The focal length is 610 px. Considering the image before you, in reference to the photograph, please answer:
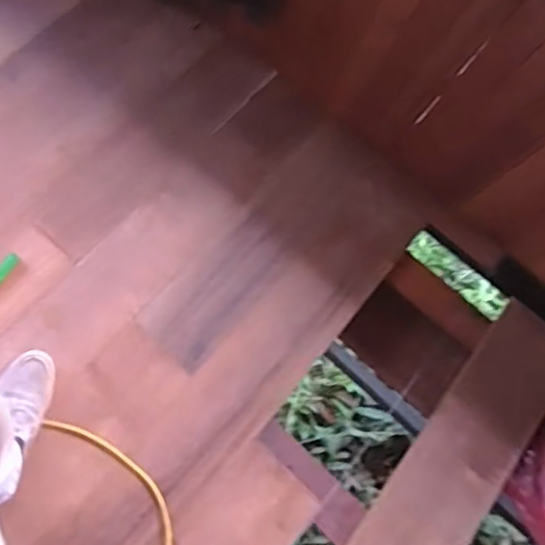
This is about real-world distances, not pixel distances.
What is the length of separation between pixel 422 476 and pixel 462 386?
20.4cm

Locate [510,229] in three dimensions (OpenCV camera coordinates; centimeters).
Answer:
(53.3, -11.2, 147.4)

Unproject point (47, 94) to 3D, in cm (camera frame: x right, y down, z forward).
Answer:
(-54.7, -43.2, 137.1)

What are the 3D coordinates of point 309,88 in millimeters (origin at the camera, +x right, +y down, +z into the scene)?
(87, -451, 1447)

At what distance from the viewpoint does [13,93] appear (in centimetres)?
135.1

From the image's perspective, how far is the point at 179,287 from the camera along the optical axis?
52.70 inches

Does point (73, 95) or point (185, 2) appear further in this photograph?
point (185, 2)

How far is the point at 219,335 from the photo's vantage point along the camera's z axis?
4.333 feet

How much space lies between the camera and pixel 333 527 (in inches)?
50.42

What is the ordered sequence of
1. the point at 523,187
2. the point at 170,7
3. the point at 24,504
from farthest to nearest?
the point at 170,7 → the point at 523,187 → the point at 24,504

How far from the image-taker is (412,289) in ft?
4.91

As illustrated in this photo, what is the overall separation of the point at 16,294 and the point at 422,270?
924 mm

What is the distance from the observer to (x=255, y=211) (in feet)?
4.60

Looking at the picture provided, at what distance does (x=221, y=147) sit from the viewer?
1.44m

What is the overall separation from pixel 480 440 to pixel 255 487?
18.63 inches

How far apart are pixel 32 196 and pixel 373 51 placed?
0.83m

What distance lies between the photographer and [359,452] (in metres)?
2.20

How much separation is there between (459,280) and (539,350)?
39.14 inches

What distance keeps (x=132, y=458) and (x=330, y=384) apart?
1.14 metres

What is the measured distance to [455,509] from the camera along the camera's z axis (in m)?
1.33

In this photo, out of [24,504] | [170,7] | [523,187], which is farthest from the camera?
[170,7]

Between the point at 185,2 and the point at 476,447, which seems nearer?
the point at 476,447

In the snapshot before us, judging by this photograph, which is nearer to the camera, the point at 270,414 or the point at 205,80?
the point at 270,414
